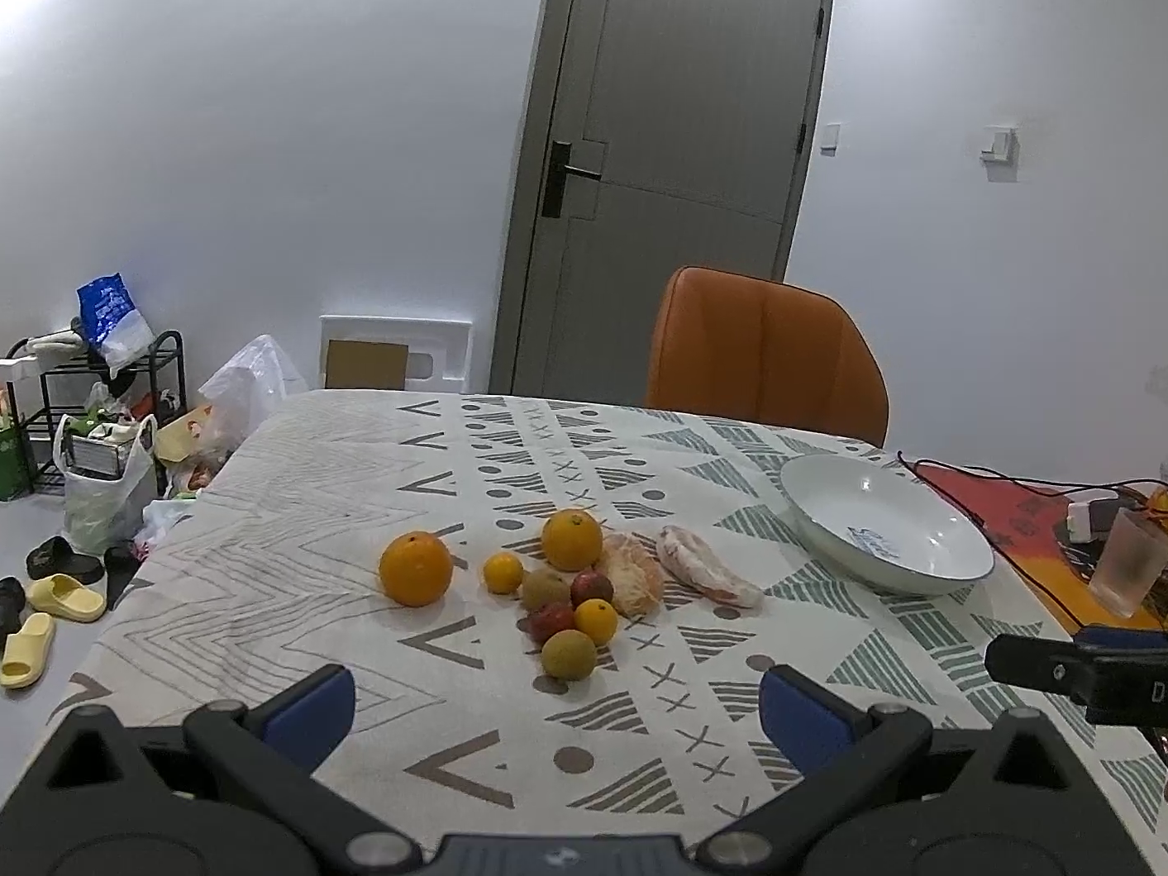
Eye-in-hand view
Q1. the large orange at (417, 563) how wide
Give it in cm.
A1. 4.1 cm

Q2. Determine whether the small brownish-green round fruit at (569, 656) is wider than 5 cm.
A2. no

Q3. I need to know which of the rack at (164, 350) and the small brownish-green round fruit at (569, 656) is farther from the camera.
A3. the rack

Q4. Of the white bowl at (877, 521) and the large orange at (417, 563), which has the smaller depth?
A4. the large orange

